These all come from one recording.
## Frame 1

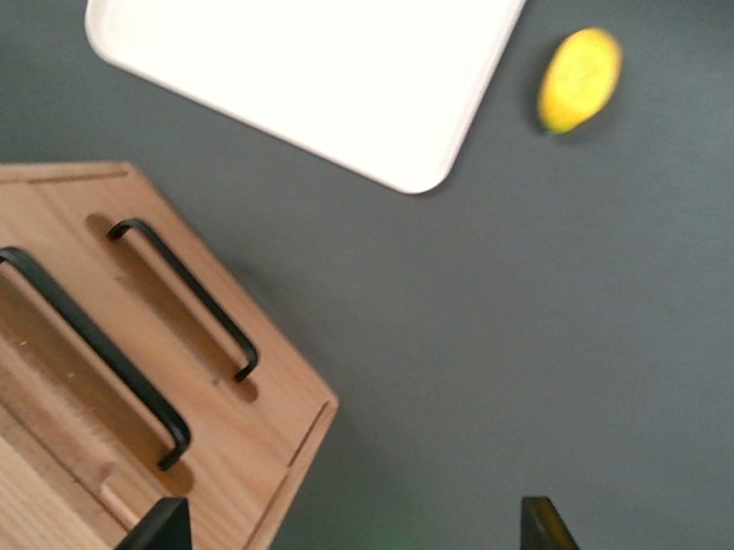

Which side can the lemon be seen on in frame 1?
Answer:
right
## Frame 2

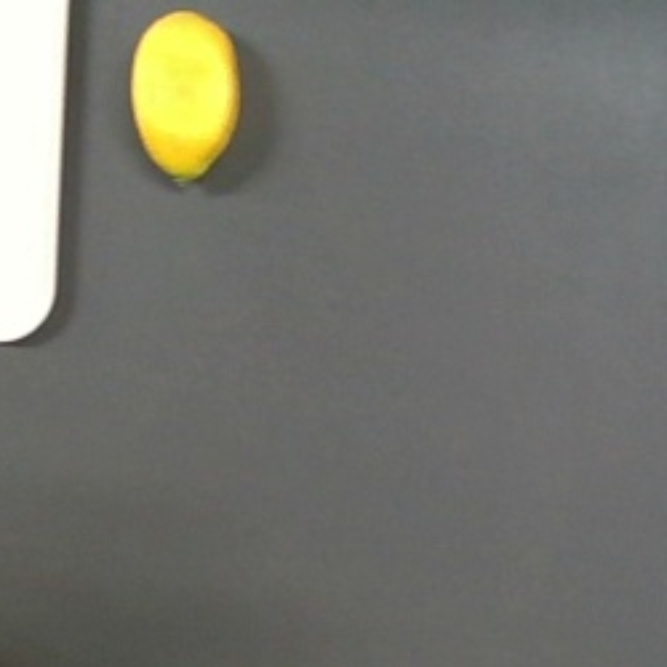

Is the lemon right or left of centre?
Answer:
left
